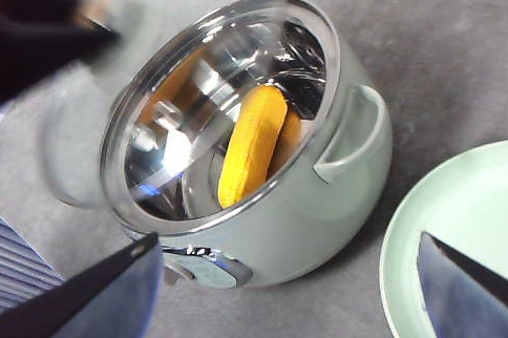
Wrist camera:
How far must the arm move sideways so the gripper is aligned with the yellow-orange corn? A rough figure will do.
left: 4 cm
Camera distance of the yellow-orange corn? A rough figure will do.
41 cm
How far must I translate sideways so my jaws align with the steamer? A rough figure will do.
right: 5 cm
Is the gripper going to be short of the steamer even after moving 8.7 cm in the direction it points?
yes
